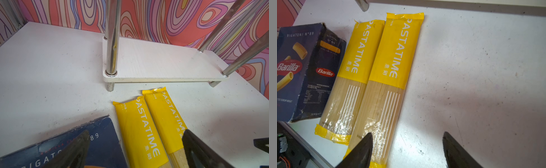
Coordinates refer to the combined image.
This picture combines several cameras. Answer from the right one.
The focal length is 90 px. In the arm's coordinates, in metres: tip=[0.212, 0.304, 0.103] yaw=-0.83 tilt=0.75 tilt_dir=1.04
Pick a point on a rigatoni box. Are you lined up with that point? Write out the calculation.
Rigatoni box: at (298, 69)
Going straight down, the gripper lands at: (418, 123)
Gap right in the picture: about -0.233 m
Gap up in the picture: about 0.102 m
Picture right, in the arm's axes = (cos(yaw), sin(yaw)) = (cos(-0.83), sin(-0.83)) = (0.675, -0.738)
Picture up, in the arm's axes = (-sin(yaw), cos(yaw)) = (0.738, 0.675)
Move = gap right * picture right + gap up * picture up = -0.233 * (0.675, -0.738) + 0.102 * (0.738, 0.675) = (-0.082, 0.241) m
Target = tip + move = (0.212, 0.304) + (-0.082, 0.241) = (0.130, 0.545) m
Length of the move = sqrt((-0.082)^2 + 0.241^2) = 0.255 m
Lined up (within 0.02 m)? 0.255 >= 0.02, so no
